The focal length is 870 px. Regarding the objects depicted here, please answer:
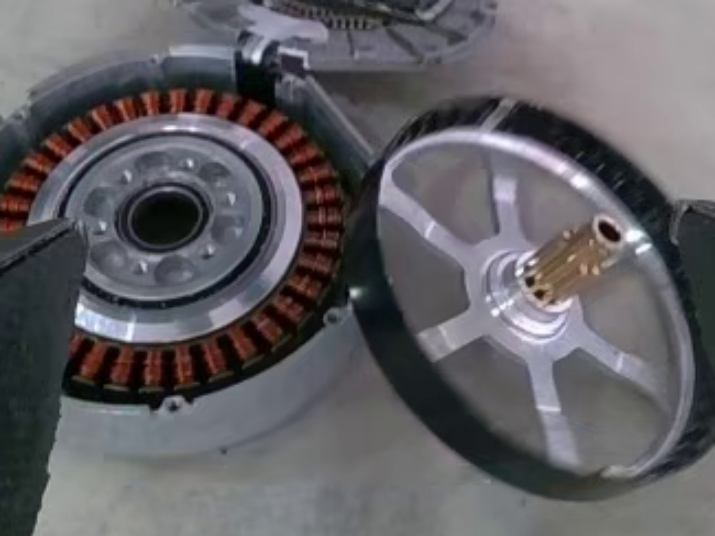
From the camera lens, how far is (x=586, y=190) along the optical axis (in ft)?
0.64

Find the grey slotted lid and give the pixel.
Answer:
(456,20)

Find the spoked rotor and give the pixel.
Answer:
[535, 299]

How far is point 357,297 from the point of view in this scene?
174 millimetres

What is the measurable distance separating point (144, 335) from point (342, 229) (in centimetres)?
4.8

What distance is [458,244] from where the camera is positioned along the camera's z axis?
0.613 feet

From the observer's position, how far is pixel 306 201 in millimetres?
197

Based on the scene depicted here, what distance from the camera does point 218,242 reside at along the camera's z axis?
192 millimetres

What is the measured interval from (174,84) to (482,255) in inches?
3.52

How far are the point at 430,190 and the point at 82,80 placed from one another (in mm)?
90

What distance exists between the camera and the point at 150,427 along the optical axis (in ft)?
0.58

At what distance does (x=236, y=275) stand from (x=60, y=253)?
9.5 centimetres

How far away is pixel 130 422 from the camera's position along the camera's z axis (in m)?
0.18

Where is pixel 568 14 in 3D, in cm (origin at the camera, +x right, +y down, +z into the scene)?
(6.3, -7.6, 25.7)

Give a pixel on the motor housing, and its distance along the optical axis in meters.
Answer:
(163, 231), 0.194 meters

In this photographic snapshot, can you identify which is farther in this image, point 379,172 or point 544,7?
point 544,7

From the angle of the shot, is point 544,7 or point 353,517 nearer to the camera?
point 353,517

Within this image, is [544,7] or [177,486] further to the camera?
[544,7]

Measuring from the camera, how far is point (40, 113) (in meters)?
0.20

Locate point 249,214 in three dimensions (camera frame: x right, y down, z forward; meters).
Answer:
(-0.024, -0.012, 0.195)
